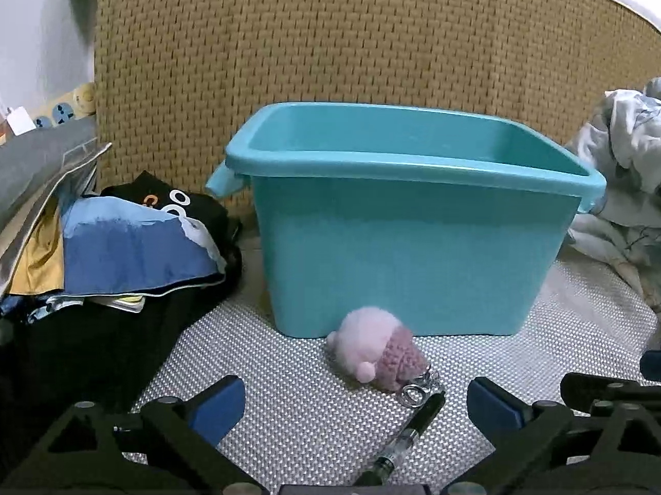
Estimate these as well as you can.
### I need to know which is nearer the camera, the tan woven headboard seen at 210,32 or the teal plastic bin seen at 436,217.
The teal plastic bin, I think.

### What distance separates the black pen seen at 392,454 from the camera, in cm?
20.4 centimeters.

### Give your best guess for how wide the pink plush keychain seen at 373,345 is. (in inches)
Around 2.5 inches, I'd say.

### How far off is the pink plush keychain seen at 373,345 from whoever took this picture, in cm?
Close to 24.7 centimeters.

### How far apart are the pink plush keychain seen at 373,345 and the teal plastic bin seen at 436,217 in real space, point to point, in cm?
Straight line: 9.2 centimeters.

